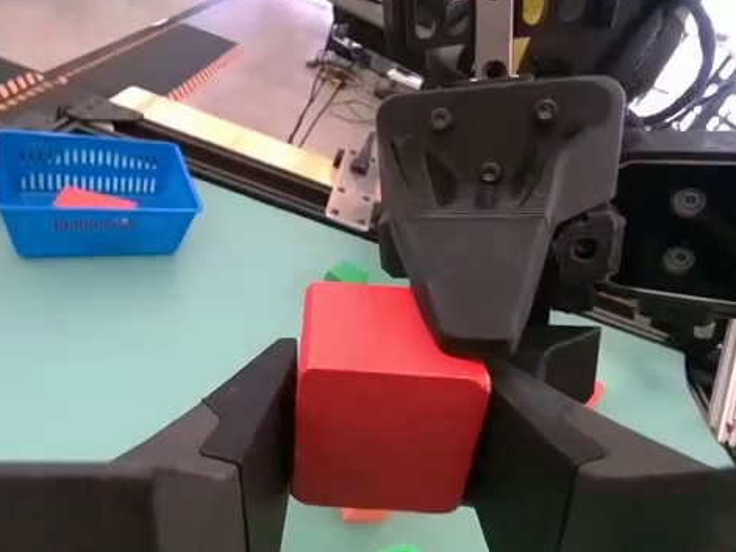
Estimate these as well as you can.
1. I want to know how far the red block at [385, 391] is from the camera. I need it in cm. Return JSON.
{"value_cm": 8.2}
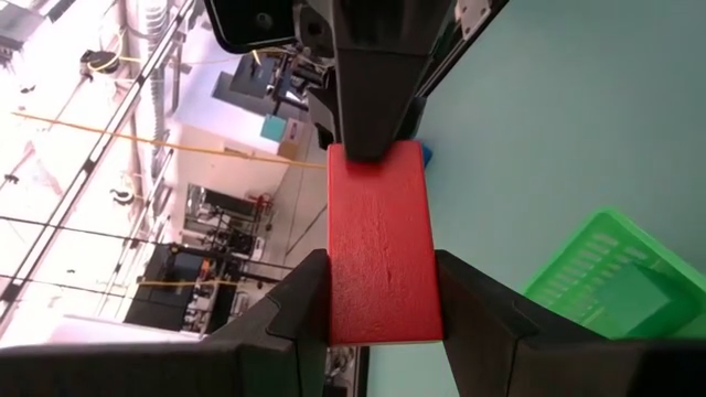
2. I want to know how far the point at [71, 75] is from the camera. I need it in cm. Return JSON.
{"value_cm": 329.3}
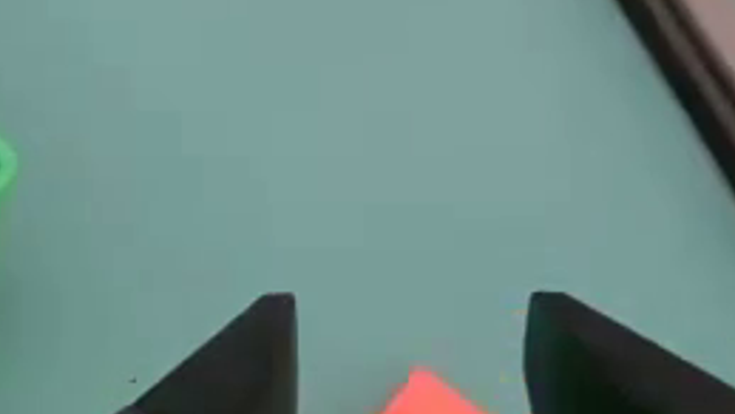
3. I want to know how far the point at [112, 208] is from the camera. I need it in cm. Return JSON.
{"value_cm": 29.5}
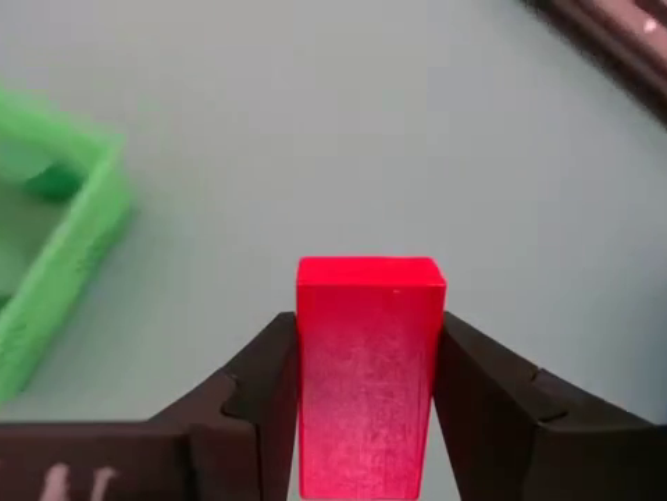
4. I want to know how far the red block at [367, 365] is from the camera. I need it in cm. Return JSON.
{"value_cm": 9.4}
